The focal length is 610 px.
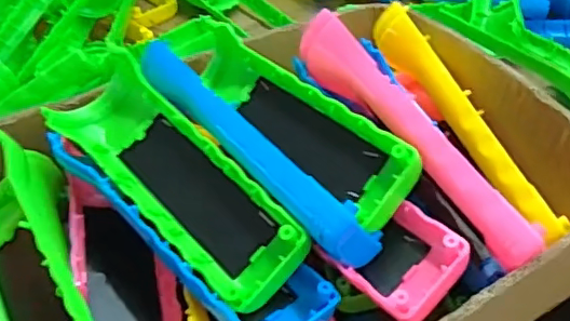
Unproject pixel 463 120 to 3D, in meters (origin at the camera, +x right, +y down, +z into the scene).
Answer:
(0.092, -0.020, 0.305)

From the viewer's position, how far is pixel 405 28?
0.330 meters

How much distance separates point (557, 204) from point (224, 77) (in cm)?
19.3

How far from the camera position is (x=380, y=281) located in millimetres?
264

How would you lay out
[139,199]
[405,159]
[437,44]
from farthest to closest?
[437,44] > [139,199] > [405,159]

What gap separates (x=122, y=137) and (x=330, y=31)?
11.7cm

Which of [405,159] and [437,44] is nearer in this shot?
[405,159]

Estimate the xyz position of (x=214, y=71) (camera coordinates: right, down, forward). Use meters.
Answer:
(-0.040, -0.051, 0.349)

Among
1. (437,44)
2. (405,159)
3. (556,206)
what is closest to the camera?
(405,159)

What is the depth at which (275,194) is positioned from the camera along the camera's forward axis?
0.256m

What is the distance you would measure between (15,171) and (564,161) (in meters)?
0.264

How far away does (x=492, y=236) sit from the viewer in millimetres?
246

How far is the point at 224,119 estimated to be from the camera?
0.284 metres

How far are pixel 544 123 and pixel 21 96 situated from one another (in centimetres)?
32.0

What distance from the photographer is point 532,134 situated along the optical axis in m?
0.314

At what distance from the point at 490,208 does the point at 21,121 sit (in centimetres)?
25.9

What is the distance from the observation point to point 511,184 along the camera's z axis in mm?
287

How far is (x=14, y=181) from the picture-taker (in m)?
0.281

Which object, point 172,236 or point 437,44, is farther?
point 437,44

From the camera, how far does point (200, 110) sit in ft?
0.970

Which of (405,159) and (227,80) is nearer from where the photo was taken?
(405,159)

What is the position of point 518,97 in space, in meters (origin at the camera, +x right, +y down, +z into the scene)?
(0.126, -0.034, 0.316)

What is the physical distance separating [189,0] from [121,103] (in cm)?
24.4
